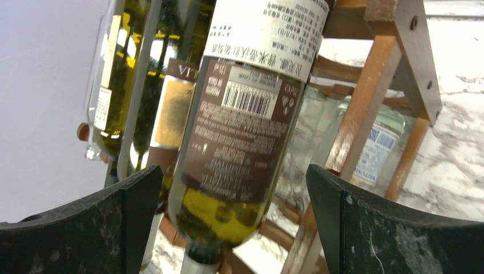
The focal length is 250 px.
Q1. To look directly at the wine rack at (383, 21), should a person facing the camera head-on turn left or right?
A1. left

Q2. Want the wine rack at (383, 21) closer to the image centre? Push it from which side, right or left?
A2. right

